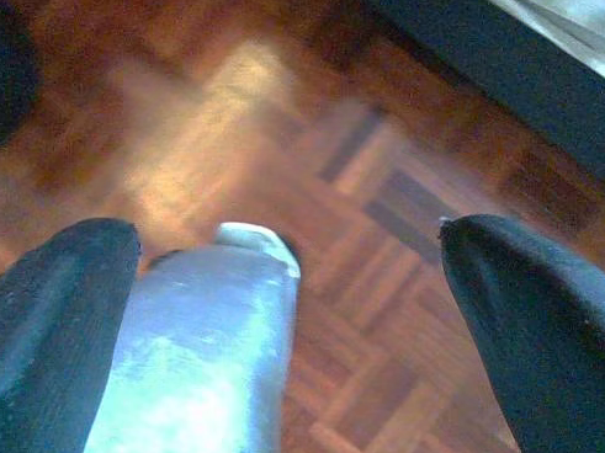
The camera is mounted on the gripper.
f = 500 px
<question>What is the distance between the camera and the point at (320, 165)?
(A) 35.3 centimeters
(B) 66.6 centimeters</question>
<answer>B</answer>
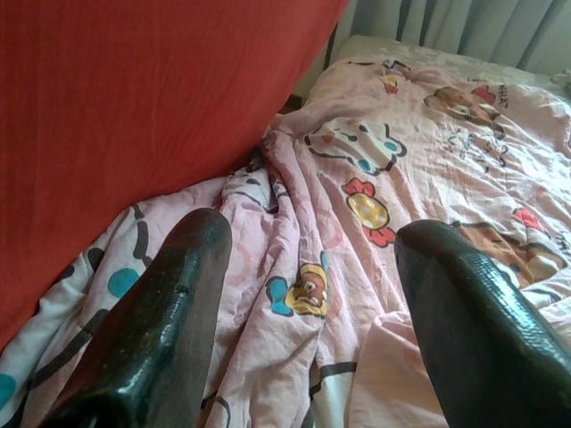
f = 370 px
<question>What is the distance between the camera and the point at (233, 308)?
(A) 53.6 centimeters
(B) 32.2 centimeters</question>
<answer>B</answer>
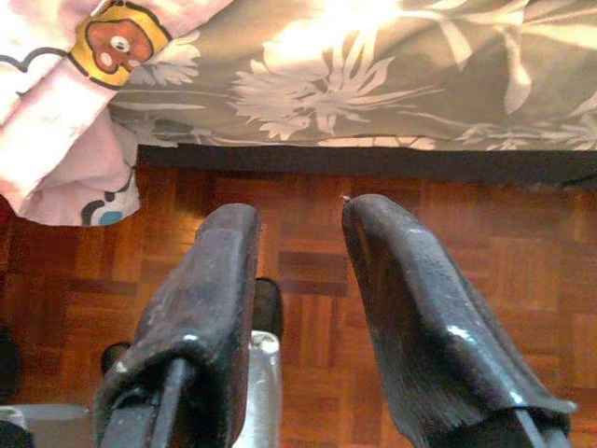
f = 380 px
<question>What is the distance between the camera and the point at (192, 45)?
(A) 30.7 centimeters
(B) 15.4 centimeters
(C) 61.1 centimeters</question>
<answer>A</answer>
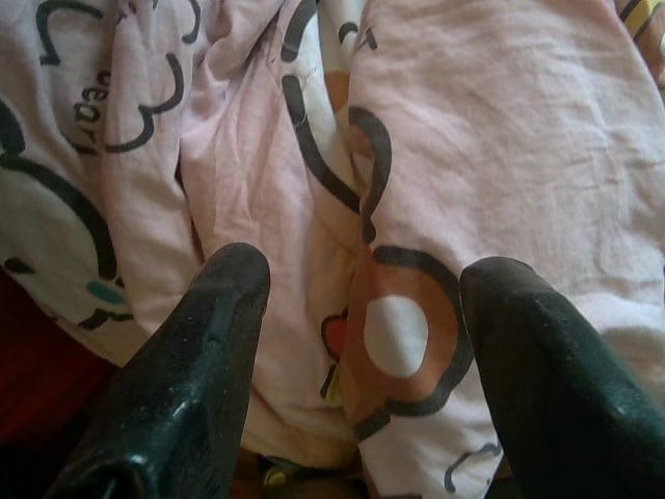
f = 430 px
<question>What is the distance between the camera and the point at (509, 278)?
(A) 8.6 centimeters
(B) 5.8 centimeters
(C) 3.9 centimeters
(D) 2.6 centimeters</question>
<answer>A</answer>
